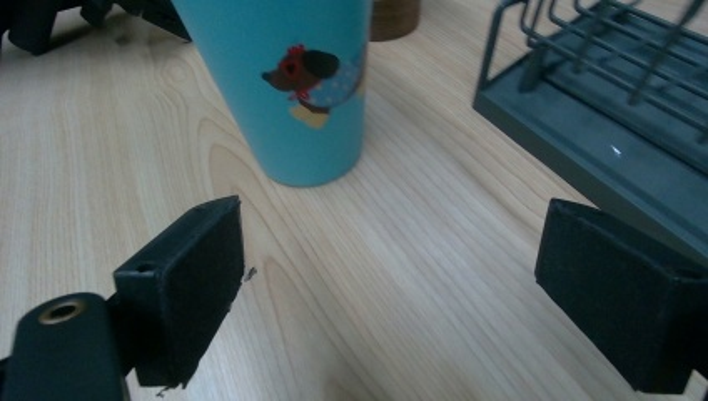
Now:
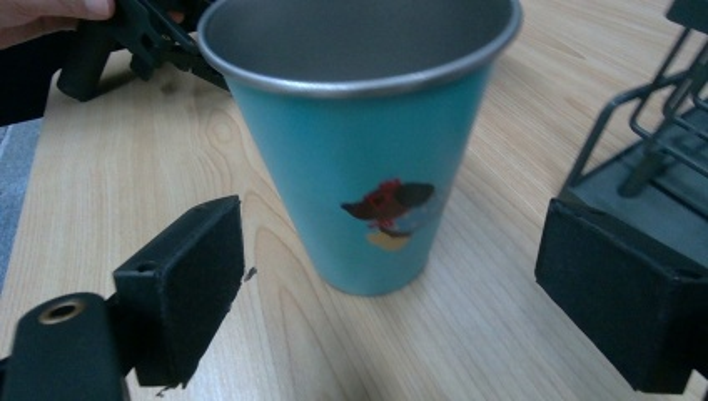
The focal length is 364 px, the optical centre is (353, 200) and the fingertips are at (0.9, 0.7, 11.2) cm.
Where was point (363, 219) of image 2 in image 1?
[282, 91]
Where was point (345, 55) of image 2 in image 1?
out of view
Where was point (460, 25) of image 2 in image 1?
out of view
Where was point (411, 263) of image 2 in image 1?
[341, 149]
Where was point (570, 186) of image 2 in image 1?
[480, 89]
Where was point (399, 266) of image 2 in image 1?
[330, 151]
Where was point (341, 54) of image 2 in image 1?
out of view
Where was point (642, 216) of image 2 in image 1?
[535, 106]
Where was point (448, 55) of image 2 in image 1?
out of view
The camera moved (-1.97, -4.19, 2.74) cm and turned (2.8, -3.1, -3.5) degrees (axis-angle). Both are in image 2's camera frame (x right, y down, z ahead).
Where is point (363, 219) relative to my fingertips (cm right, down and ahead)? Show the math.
Same point in image 1: (282, 91)
Lens distortion: small
Without the rotation = (282, 91) rotated by (-2.8, 3.1, 3.5) degrees = (309, 108)
Shift in y = 108 - 219 = -111 px
Pixels from centre = 108 - 200 = -92 px
Depth = (focal length · move down - pixels from centre · move ahead) / shift = (364 · (-4.19) - (-92) · 2.74) / (-111) = (-1525.16 - (-252.08)) / (-111) = -1273.08 / (-111) = 11.5 cm
Right of the camera = (x - centre x) · depth / focal length = (363 - 353) · 11.5 / 364 = 0.3 cm
Down from the camera = (y - centre y) · depth / focal length = (219 - 200) · 11.5 / 364 = 0.6 cm
From the fingertips = (right, down, depth) - fingertips = (0.3, 0.6, 11.5) - (0.9, 0.7, 11.2) = (-0.6, -0.1, 0.3) cm
Between the fingers? yes
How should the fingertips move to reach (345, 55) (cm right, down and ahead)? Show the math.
Same point in image 1: out of view, so can't triangulate
Depth by eye ≈ 14.2 cm
Right of the camera = (x - centre x) · depth / focal length = (345 - 353) · 14.2 / 364 = -0.3 cm
Down from the camera = (y - centre y) · depth / focal length = (55 - 200) · 14.2 / 364 = -5.7 cm
From the fingertips = (right, down, depth) - fingertips = (-0.3, -5.7, 14.2) - (0.9, 0.7, 11.2) = (-1.2, -6.4, 3.0) cm
Between the fingers? no
